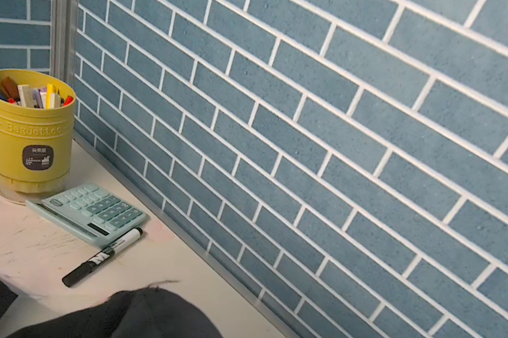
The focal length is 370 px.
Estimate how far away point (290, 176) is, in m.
0.527
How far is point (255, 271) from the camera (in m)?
0.619
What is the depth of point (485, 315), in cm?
42.7
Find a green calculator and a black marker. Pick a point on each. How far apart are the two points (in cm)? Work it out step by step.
Green calculator: pixel (95, 215), depth: about 59.5 cm
Black marker: pixel (132, 235), depth: about 60.2 cm
Difference across the image: about 6.4 cm
Depth difference = 60.2 - 59.5 = 0.7 cm
Straight-line distance = sqrt(difference across the image^2 + depth difference^2) = sqrt(6.4^2 + 0.7^2) = 6.4 cm
